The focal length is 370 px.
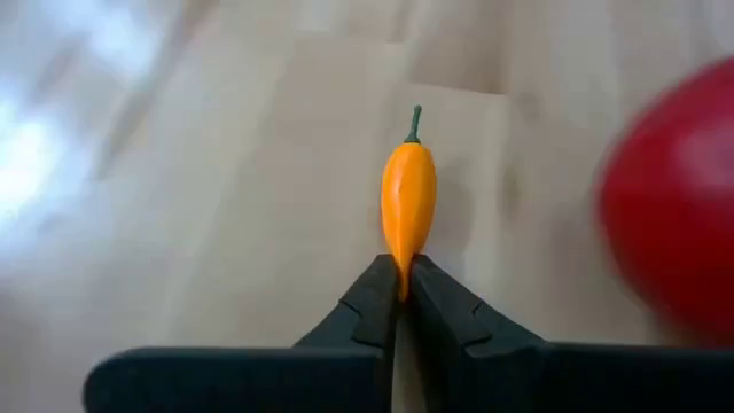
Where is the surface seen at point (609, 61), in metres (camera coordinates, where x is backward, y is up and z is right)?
(-0.153, 0.061, 0.100)

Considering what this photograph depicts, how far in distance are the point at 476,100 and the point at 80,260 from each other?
0.148m

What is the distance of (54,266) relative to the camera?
0.115 m

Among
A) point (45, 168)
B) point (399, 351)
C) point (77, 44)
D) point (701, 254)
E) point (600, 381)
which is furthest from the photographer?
point (77, 44)

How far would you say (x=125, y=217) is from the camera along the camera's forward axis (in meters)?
0.123

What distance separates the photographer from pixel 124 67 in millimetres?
154

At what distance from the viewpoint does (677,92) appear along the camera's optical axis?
82 millimetres

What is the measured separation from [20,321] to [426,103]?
0.487 feet

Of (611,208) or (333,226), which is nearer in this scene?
(611,208)

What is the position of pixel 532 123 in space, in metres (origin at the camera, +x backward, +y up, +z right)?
(-0.138, 0.032, 0.061)

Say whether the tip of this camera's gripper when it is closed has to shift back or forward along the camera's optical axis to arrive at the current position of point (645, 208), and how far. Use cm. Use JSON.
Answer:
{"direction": "back", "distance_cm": 3.2}

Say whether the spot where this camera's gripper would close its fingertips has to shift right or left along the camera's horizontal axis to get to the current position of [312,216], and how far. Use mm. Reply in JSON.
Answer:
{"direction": "left", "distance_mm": 29}

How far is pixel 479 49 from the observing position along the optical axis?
15.6 cm

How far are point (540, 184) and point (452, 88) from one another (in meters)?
0.051

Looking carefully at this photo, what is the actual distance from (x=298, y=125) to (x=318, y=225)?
42mm

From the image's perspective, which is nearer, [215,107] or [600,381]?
[600,381]

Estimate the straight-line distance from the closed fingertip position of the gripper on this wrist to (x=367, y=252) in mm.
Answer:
14

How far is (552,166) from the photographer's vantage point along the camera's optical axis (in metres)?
0.129

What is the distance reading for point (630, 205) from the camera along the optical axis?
80mm

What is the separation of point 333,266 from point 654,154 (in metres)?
0.085

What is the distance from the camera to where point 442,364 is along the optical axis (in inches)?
2.73

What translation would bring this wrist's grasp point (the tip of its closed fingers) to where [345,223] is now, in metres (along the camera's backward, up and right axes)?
(-0.011, 0.015, -0.018)

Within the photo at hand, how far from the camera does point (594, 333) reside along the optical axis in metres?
0.104

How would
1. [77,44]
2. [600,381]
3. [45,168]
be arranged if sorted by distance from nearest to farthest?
1. [600,381]
2. [45,168]
3. [77,44]

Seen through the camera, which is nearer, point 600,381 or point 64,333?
point 600,381

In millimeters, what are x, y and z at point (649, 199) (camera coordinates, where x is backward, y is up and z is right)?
(-76, 2, 58)

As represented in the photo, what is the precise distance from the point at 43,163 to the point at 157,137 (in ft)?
0.133
